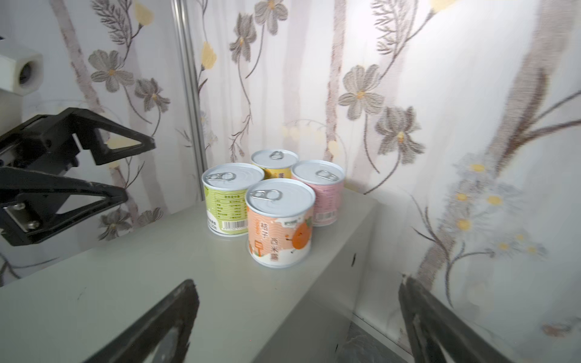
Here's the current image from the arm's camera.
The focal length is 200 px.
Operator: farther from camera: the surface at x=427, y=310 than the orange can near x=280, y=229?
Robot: no
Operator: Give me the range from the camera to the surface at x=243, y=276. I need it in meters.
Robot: 0.203 m
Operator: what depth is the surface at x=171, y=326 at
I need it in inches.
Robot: 3.2 in
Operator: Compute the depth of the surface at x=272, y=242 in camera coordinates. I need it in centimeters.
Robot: 20.3 cm
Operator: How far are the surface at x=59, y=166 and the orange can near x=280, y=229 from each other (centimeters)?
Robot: 25.7 cm
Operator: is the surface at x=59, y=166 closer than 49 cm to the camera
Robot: yes
